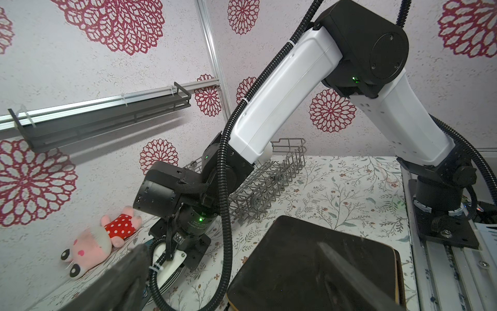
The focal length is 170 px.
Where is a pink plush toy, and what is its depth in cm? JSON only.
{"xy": [90, 249], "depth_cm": 48.9}
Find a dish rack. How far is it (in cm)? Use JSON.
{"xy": [273, 174], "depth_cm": 69.8}
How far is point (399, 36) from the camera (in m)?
0.220
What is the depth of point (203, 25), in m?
0.878
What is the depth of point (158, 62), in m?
0.725
